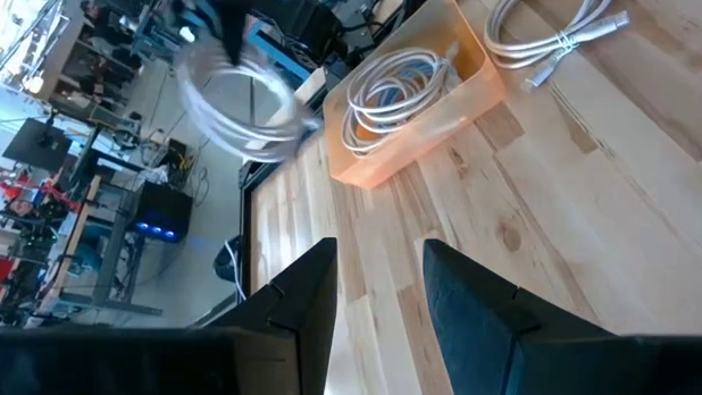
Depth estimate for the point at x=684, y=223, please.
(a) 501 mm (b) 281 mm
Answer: b
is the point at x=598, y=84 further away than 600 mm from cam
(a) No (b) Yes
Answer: a
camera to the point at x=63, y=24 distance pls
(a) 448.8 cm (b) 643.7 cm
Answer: a
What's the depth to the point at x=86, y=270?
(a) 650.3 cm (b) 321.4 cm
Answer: b
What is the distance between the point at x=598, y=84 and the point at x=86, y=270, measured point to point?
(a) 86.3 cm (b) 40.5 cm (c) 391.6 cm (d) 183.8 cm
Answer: c
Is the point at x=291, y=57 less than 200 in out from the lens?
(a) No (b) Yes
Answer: b
